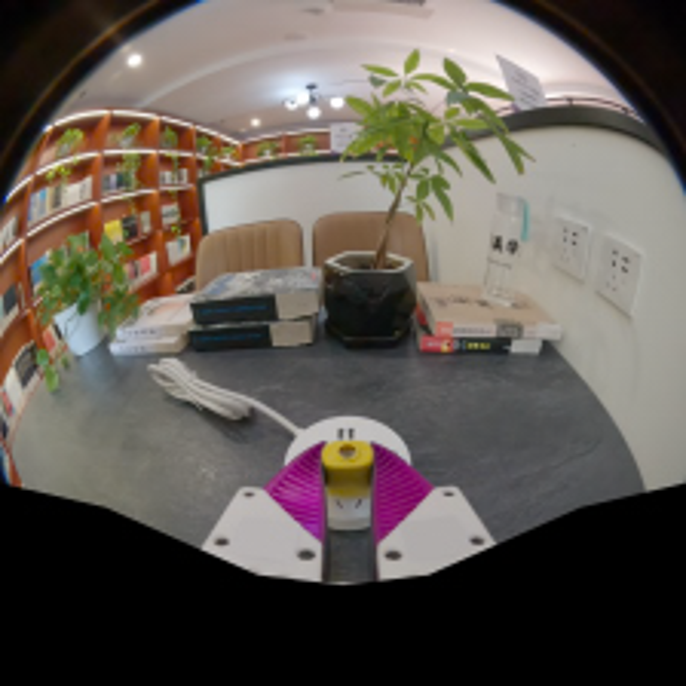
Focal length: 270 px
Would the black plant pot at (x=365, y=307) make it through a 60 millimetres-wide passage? No.
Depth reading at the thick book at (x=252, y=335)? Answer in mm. 390 millimetres.
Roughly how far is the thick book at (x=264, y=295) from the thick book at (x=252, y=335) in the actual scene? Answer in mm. 66 millimetres.
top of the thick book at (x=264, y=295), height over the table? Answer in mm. 88 millimetres.
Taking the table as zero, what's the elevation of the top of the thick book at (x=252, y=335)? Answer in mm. 38 millimetres.
